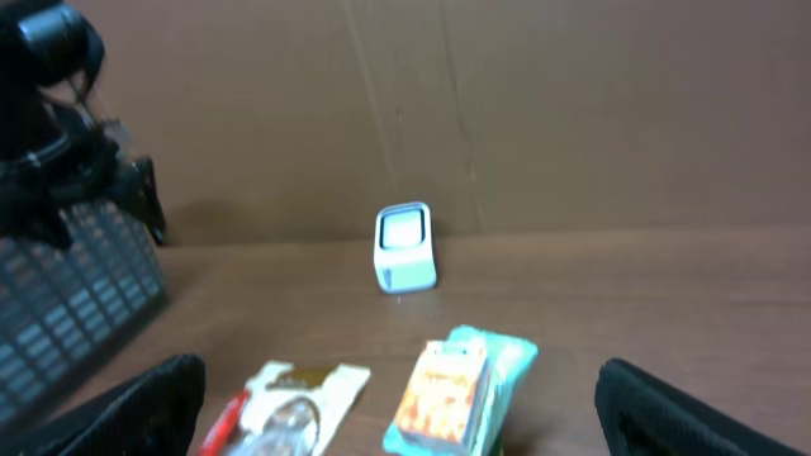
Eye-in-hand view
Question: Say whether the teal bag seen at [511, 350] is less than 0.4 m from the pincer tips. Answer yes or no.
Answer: Yes.

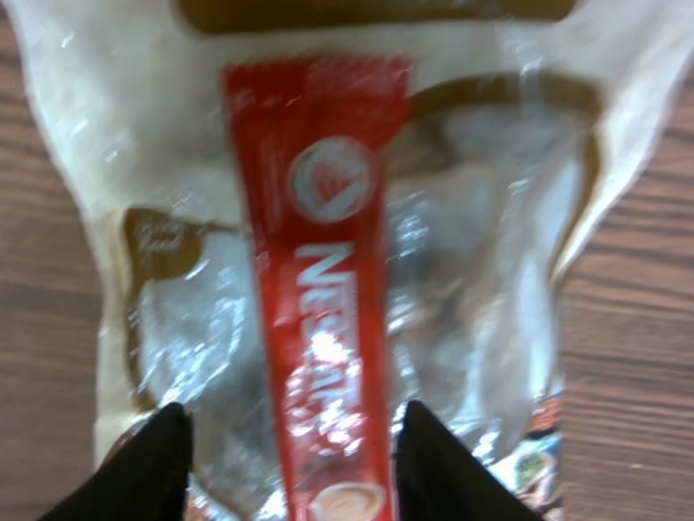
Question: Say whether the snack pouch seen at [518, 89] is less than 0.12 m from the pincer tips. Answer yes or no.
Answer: Yes.

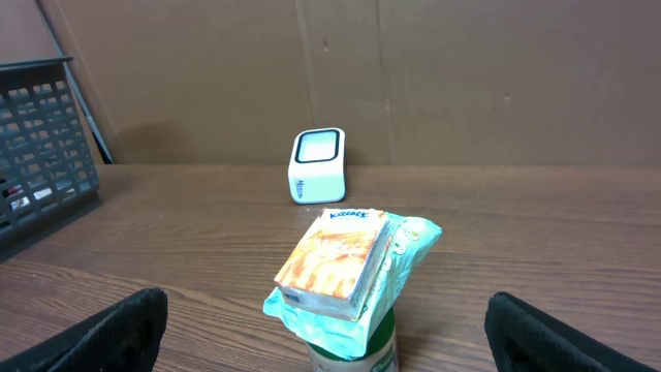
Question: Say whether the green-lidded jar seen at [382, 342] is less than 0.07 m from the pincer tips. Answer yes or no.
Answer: No.

